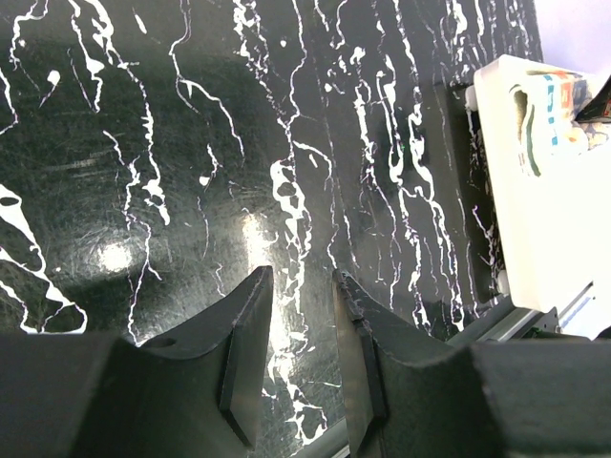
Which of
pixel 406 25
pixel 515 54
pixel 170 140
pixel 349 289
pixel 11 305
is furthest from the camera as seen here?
pixel 515 54

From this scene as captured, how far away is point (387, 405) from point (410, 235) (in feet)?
1.02

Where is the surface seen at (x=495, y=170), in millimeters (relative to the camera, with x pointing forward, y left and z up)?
(419, -213, 71)

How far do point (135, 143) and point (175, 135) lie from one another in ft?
0.08

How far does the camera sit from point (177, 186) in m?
0.22

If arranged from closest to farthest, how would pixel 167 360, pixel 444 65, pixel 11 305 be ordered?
pixel 167 360, pixel 11 305, pixel 444 65

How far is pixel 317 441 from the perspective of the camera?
0.888 feet

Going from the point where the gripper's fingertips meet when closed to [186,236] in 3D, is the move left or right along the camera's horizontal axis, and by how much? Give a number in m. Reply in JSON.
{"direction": "left", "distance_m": 0.070}

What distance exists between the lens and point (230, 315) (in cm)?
9.3

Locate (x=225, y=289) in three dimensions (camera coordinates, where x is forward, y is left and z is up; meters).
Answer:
(0.234, 0.051, -0.036)

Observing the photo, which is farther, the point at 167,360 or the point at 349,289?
the point at 349,289

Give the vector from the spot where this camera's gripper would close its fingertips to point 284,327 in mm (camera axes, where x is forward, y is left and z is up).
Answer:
(111, 13, -47)

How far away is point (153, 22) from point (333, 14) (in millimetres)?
158

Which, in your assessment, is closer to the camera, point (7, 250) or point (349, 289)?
point (349, 289)

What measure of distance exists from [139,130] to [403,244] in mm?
240

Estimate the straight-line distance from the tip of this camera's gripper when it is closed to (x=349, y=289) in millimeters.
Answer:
36

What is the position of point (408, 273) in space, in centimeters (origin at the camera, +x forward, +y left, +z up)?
(34.8, -9.5, -3.8)

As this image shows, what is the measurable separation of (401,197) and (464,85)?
19.3cm

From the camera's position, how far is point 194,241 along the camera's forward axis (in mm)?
224

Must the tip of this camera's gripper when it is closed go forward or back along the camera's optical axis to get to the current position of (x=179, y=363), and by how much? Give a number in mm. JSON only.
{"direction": "back", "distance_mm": 105}

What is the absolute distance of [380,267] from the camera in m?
0.33

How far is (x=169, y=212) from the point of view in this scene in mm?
216

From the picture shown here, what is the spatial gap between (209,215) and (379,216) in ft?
0.52

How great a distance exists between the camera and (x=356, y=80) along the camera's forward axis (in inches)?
12.65

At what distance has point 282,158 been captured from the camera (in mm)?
268

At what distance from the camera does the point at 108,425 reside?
0.03 metres

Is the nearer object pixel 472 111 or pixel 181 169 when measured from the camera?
pixel 181 169
